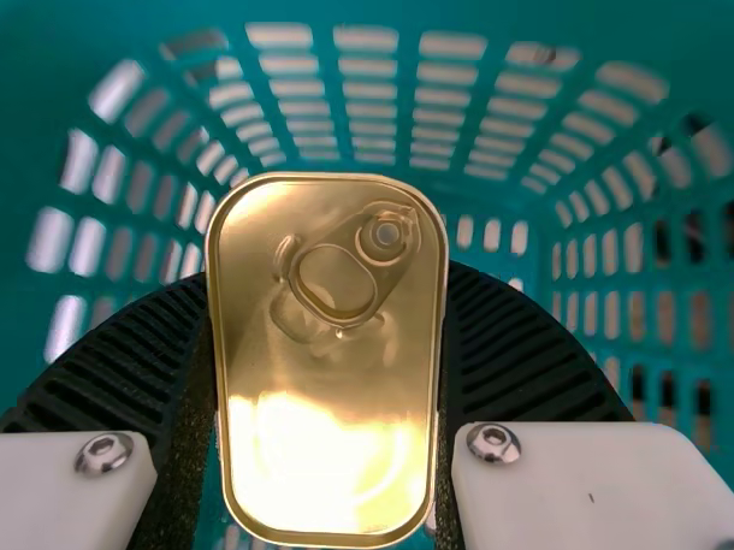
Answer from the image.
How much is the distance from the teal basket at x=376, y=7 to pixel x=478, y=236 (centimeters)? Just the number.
17.8
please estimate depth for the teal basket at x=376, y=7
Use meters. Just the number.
0.165
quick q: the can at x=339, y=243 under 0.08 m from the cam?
Nope
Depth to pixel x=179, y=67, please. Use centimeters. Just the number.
19.3
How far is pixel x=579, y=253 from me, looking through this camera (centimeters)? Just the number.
26.3
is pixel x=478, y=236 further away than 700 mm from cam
Nope
